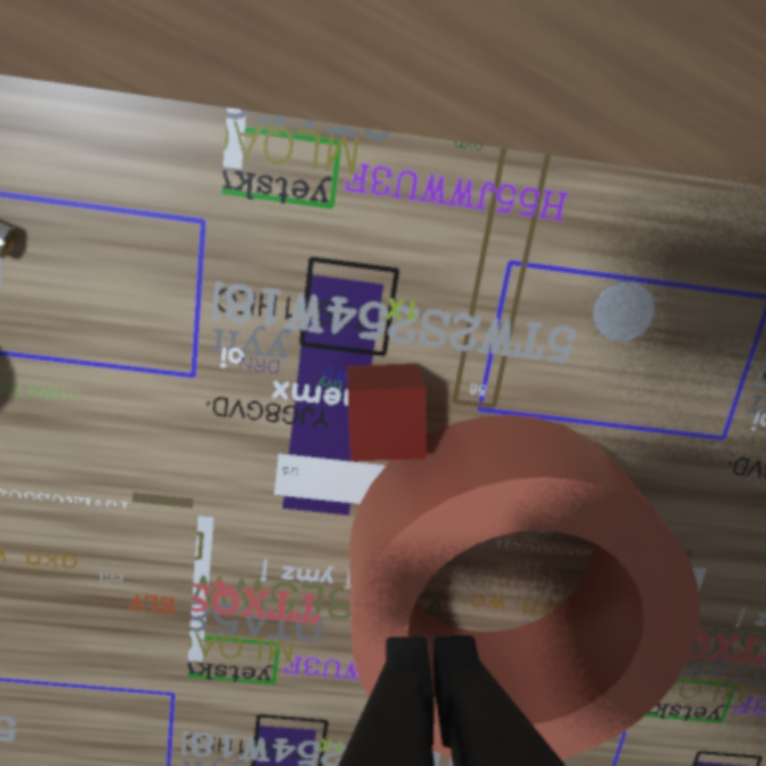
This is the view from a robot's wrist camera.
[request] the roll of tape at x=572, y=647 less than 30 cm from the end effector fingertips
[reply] Yes.
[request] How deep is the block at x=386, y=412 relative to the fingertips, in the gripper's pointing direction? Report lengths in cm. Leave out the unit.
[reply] 11.4
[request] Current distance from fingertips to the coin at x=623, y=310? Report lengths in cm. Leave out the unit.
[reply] 16.1
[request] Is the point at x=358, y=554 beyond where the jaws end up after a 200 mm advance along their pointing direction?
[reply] No.
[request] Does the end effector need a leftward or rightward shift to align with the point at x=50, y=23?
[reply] left
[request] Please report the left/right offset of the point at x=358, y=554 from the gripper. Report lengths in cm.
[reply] 1.2 to the left
